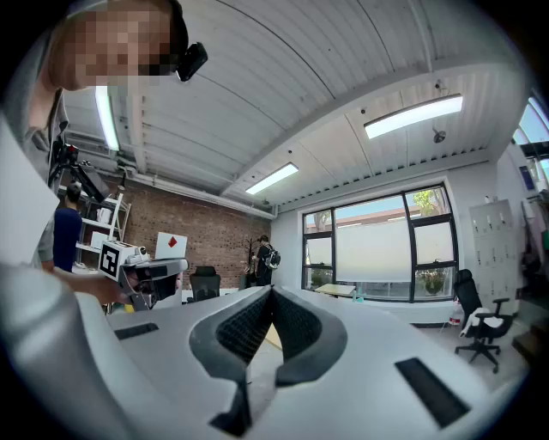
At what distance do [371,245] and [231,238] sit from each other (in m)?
3.400

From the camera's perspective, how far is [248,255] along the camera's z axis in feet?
11.802

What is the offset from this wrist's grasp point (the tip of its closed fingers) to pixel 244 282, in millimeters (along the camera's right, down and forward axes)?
(-738, 1463, 2954)

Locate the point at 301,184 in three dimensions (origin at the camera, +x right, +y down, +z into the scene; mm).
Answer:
(621, -868, 2877)

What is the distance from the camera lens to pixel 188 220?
8.734 feet

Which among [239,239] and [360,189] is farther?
[239,239]

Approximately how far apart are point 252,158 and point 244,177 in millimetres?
393

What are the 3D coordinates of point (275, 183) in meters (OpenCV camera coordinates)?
(0.030, -0.888, 2.904)

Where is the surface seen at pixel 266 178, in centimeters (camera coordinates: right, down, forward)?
(-13.3, -71.9, 206.1)

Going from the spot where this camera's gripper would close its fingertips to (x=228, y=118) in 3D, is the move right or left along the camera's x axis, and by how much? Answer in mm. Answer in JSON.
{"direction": "left", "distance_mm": 576}

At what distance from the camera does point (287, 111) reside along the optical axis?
125.2cm

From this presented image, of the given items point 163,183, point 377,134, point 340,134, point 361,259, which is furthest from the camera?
point 361,259

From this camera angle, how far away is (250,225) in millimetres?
3812

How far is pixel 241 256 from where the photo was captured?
345.1 centimetres

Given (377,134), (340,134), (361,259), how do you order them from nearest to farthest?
1. (377,134)
2. (340,134)
3. (361,259)

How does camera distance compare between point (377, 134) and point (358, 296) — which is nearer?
point (377, 134)

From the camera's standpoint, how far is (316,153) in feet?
6.223

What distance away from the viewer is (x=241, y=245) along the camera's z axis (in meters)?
3.502

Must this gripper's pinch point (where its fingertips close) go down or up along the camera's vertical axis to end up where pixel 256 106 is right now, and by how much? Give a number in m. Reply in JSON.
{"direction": "up", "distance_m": 1.393}

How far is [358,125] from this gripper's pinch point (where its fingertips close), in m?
2.049

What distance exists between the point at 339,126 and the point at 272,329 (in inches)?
89.57

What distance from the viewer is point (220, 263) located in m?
3.033

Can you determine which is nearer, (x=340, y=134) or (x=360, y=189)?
(x=340, y=134)

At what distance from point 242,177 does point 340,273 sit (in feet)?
9.959

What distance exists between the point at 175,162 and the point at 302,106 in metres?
2.423

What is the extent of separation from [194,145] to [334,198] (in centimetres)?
307.7

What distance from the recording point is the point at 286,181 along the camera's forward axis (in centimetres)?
280.0
